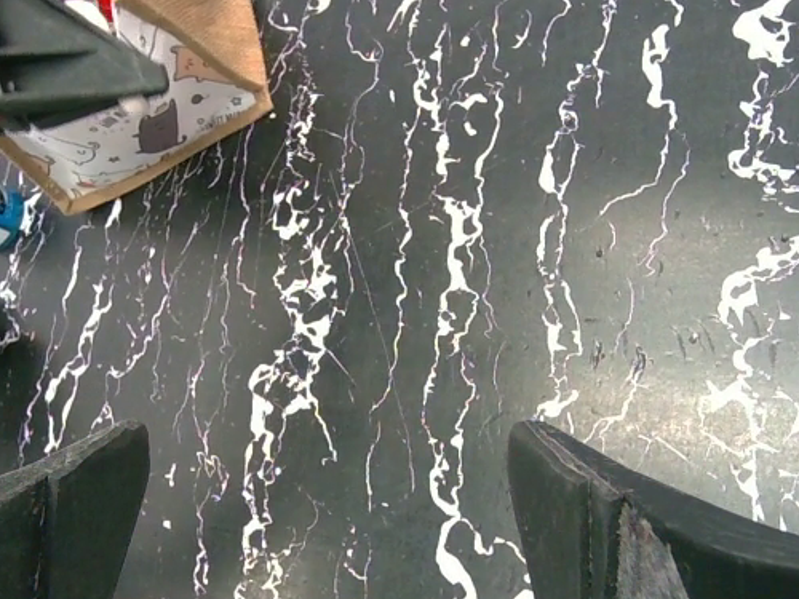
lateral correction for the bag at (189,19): left
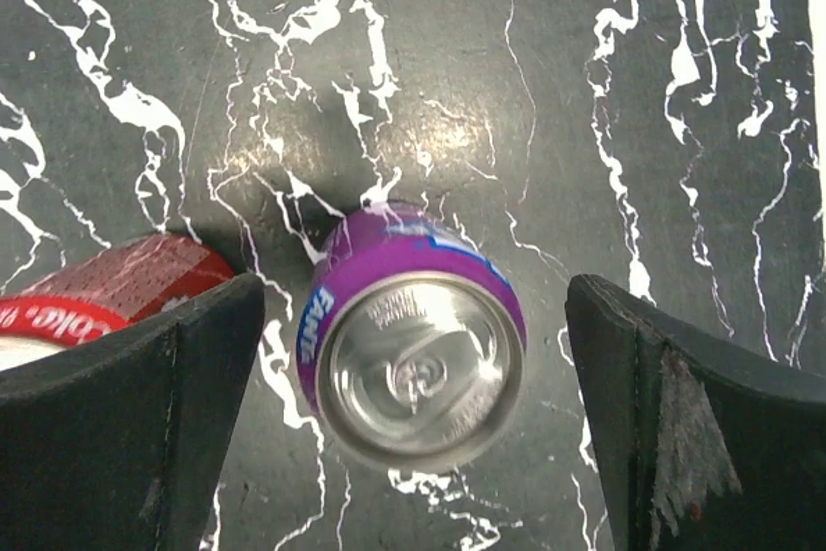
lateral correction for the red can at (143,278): left
